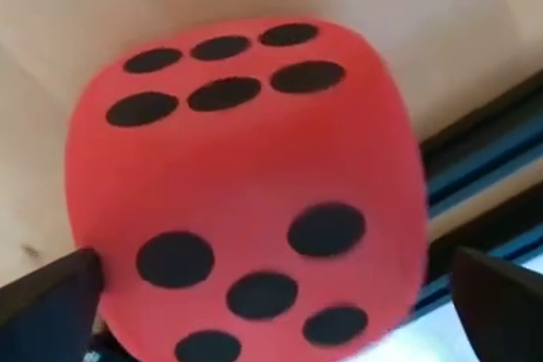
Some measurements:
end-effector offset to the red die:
Left 0.8 cm, up 2.2 cm and back 0.0 cm.
